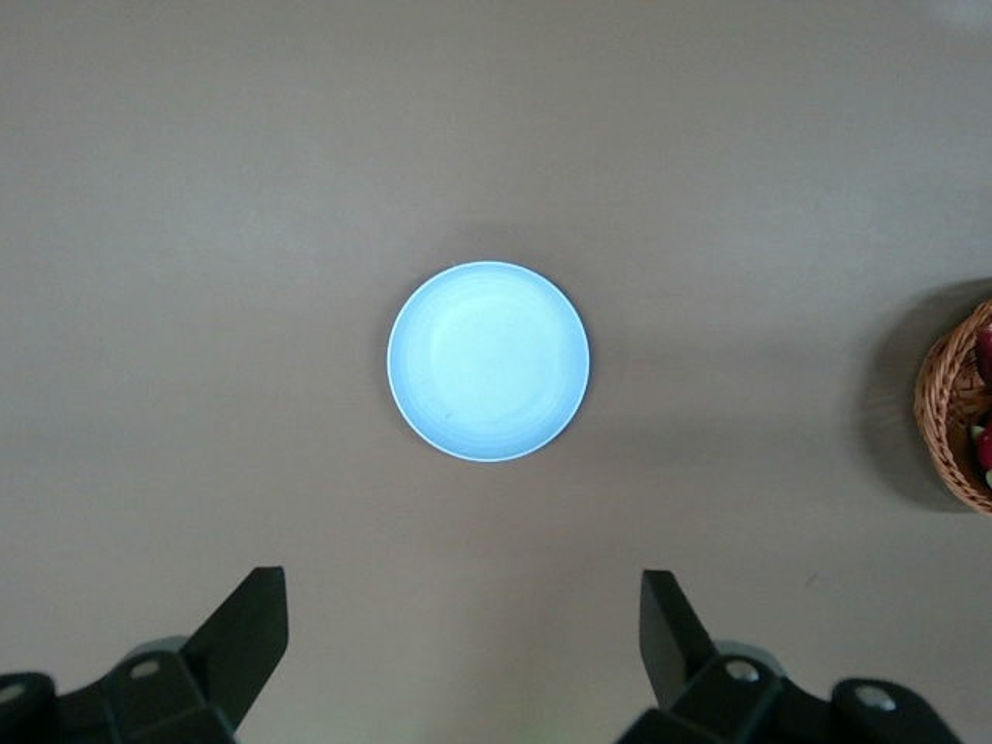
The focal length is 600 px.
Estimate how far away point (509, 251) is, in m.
0.602
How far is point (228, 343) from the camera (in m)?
0.611
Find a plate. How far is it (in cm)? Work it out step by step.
Pixel: (487, 360)
Edges: (388, 361), (588, 361)
Apparent size = 588 − 388 = 200 px
Real size ≈ 20.1 cm
Distance = focal length × real size ÷ apparent size = 600 × 20.1 ÷ 200 = 60.3 cm
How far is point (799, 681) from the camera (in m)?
0.687
